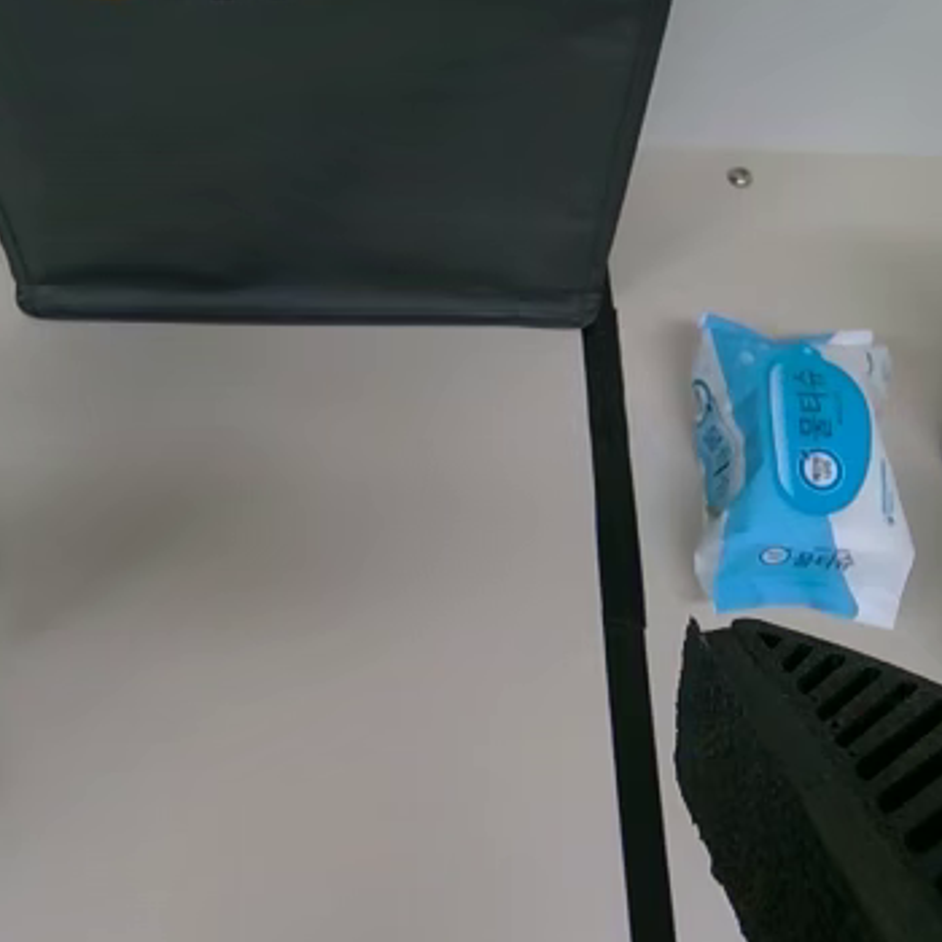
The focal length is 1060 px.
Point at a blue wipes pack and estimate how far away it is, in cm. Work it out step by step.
Pixel: (806, 526)
Edges: (801, 338), (805, 605)
Size in the image = √((805 - 801)² + (605 - 338)²) = 267 px
Actual size ≈ 11.9 cm
Distance from the camera = focal length · actual size / size in the image = 1060 · 11.9 / 267 = 47.2 cm
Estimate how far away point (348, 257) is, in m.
0.506
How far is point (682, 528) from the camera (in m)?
0.495
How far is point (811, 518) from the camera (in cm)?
43.9
